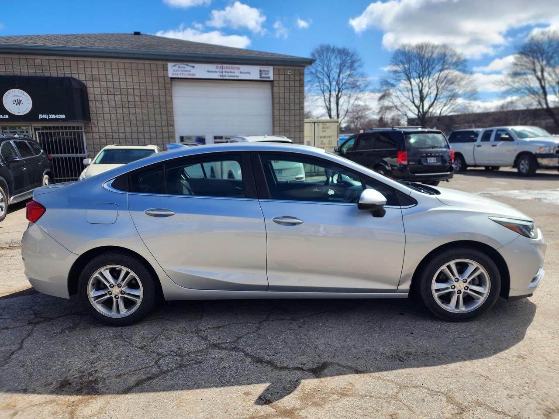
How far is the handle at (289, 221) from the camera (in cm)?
279.2
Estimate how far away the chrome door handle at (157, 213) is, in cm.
280.5
